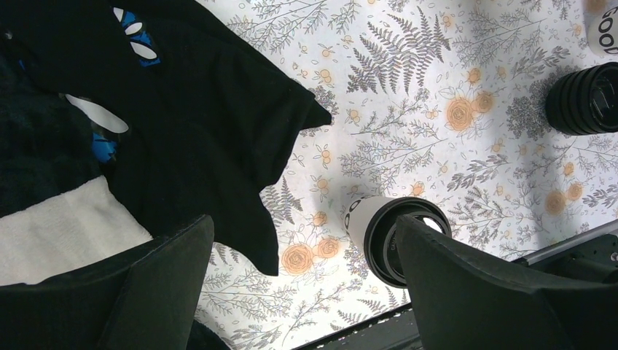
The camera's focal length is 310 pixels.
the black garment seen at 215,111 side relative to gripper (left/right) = left
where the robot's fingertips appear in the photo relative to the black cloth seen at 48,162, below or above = below
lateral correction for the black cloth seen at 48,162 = left
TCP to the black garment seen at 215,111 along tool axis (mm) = 177
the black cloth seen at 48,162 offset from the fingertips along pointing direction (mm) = 81
